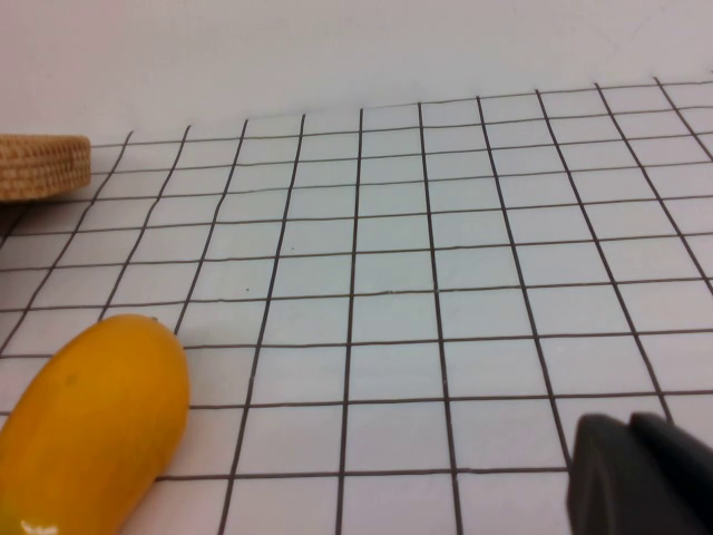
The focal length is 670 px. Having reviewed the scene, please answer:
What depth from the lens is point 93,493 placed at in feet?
0.876

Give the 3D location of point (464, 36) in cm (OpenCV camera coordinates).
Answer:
(8.8, -19.6, 54.4)

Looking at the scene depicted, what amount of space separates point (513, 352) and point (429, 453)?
78 mm

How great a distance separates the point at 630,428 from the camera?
108 mm

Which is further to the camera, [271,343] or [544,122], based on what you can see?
[544,122]

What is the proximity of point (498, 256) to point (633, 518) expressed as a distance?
34.6 centimetres

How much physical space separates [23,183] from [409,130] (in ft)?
0.942

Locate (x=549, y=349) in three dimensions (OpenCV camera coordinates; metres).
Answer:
(0.104, 0.036, 0.361)

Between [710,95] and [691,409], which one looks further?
[710,95]

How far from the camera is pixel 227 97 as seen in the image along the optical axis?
0.571 metres

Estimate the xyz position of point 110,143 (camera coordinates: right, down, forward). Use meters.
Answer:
(-0.204, -0.116, 0.570)

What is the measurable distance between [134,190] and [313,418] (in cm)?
26.6

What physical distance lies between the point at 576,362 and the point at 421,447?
9.7 centimetres

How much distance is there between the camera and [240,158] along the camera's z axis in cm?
53.6

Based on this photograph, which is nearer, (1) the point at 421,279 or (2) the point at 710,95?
(1) the point at 421,279

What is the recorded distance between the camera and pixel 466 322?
38.0 centimetres

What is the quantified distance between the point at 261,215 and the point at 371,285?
0.112m

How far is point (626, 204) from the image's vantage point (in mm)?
453

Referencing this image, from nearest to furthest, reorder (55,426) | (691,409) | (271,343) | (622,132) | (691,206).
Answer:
(55,426) < (691,409) < (271,343) < (691,206) < (622,132)

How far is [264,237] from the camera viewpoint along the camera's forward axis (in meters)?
0.455

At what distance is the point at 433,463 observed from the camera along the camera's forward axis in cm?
31.4

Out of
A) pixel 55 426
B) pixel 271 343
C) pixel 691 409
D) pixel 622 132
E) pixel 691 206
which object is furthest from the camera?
pixel 622 132

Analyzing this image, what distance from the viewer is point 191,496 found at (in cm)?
31.1
